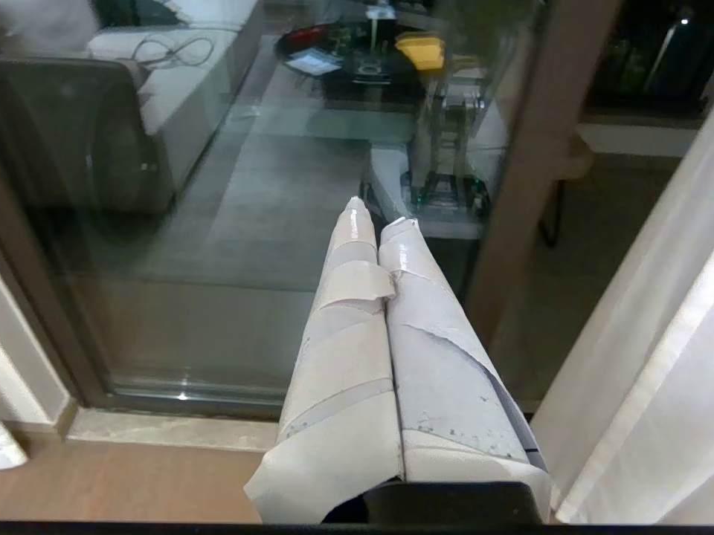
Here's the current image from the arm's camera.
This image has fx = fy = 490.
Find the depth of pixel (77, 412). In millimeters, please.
Estimated at 1284 millimeters.
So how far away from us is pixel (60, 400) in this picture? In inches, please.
Maybe 47.1 inches.
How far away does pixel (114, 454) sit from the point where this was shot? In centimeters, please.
121.0 centimeters, roughly.
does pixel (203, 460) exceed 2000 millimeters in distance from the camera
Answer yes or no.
No.
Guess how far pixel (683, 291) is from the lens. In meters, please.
0.774 meters from the camera.
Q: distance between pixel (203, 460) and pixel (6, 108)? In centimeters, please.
approx 90.1 centimeters
